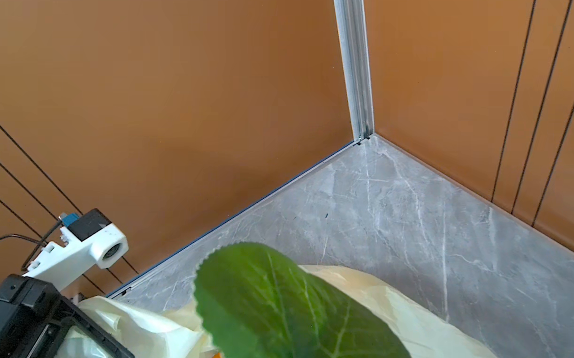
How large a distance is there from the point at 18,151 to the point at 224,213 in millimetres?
377

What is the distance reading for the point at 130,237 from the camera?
2.151 feet

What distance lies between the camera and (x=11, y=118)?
476 millimetres

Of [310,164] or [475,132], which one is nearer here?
[475,132]

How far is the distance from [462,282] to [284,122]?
446mm

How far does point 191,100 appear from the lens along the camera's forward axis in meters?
0.59

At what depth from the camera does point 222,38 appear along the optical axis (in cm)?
56.3

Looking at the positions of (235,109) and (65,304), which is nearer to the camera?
(65,304)

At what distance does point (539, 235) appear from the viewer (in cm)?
49.5

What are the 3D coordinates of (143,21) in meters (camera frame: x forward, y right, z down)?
(0.497, -0.225, -0.233)

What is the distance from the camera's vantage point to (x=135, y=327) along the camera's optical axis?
30.2 centimetres

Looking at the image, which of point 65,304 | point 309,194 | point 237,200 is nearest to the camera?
point 65,304

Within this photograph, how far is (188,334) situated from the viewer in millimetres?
308

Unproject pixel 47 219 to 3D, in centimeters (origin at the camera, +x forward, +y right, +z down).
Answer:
(56.4, -41.4, 6.4)

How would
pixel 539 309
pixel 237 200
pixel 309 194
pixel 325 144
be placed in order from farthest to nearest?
pixel 325 144
pixel 237 200
pixel 309 194
pixel 539 309

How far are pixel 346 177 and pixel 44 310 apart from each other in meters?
0.55

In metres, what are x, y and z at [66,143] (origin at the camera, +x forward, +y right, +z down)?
(0.524, -0.357, -0.055)

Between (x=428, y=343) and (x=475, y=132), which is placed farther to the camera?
(x=475, y=132)

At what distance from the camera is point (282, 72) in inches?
25.59

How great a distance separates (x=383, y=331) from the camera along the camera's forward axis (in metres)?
0.09

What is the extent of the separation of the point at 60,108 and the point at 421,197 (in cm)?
63.4

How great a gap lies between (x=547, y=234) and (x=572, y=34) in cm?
30.4

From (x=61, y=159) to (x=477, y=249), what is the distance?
69.2 cm
